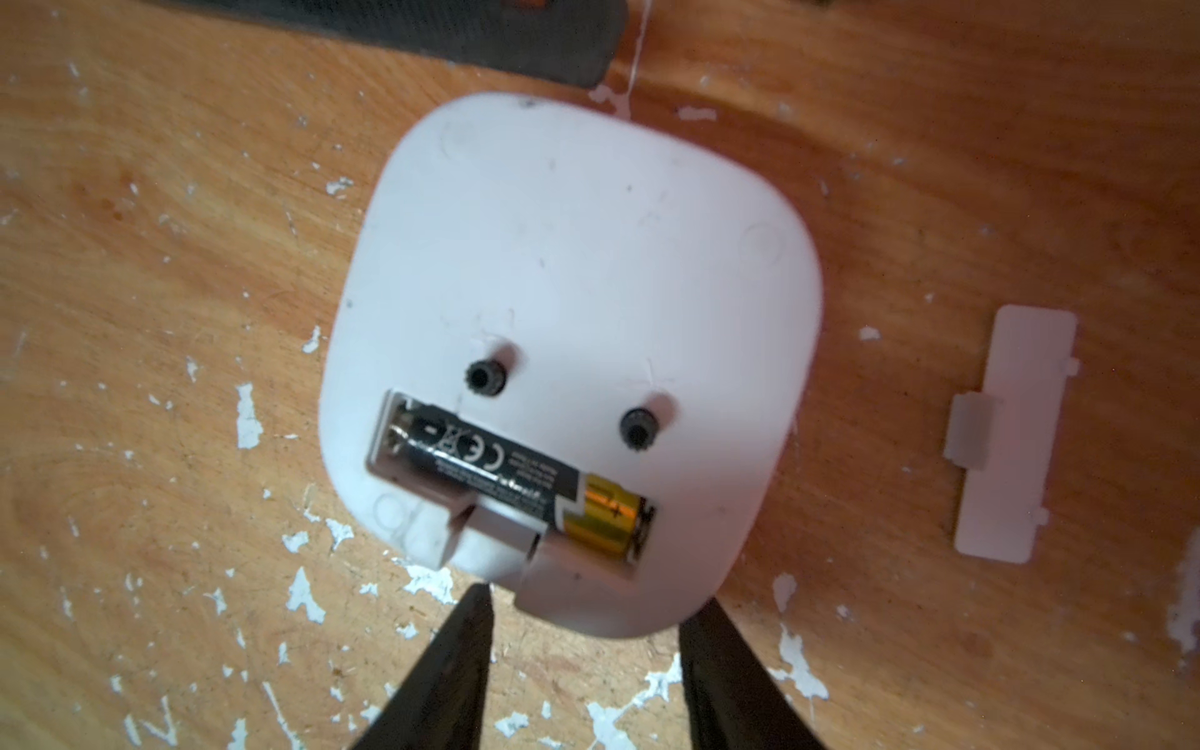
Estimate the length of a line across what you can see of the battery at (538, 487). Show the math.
Physical size ≈ 5.4 cm
Edges: (389, 423), (647, 534)
Size in the image = √((647 - 389)² + (534 - 423)²) = 281 px
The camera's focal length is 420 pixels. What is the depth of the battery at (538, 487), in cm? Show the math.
Depth = focal length · physical size / size in the image = 420 · 5.4 / 281 = 8.1 cm
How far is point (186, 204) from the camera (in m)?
0.135
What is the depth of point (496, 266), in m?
0.079
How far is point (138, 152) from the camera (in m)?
0.136
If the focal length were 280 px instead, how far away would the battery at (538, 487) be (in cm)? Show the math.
Depth = focal length · physical size / size in the image = 280 · 5.4 / 281 = 5.4 cm
